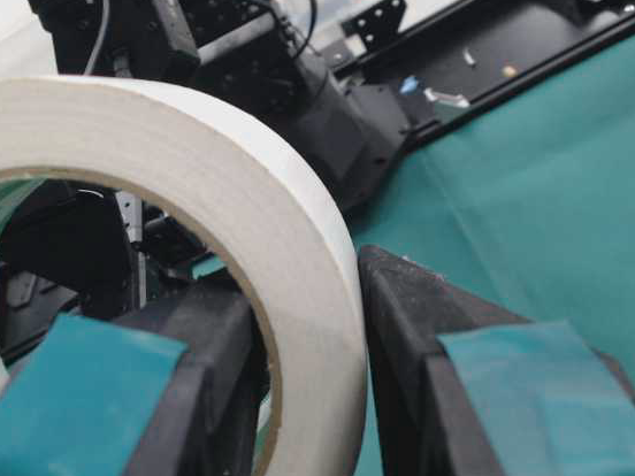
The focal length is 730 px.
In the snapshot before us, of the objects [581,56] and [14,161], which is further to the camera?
[581,56]

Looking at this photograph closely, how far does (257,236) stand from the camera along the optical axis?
11.6 centimetres

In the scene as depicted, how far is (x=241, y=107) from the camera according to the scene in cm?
60.3

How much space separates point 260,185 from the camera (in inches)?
4.50

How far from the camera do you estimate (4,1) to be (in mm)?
2379

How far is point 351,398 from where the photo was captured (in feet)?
0.407

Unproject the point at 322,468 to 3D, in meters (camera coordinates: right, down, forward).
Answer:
(0.001, 0.040, 0.125)

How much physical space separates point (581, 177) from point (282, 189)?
1.511ft

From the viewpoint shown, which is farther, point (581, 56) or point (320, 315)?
point (581, 56)

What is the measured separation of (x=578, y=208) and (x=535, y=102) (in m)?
0.134

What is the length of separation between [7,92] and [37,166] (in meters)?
0.012

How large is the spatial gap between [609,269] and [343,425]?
38.2 centimetres

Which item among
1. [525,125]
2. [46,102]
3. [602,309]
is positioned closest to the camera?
[46,102]

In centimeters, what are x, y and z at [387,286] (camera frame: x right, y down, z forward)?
(1.1, 0.8, 12.0)

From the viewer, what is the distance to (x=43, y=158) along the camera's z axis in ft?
0.370

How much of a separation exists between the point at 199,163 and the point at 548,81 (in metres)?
0.565

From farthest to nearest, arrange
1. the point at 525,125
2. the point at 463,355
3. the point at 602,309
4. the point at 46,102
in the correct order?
the point at 525,125, the point at 602,309, the point at 46,102, the point at 463,355

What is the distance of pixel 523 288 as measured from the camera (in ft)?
1.591

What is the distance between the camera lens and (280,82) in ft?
1.932

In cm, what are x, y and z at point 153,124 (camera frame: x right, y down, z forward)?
(-2.5, -1.7, 11.2)

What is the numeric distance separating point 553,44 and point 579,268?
27.8 cm

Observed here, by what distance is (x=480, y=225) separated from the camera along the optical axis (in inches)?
21.42
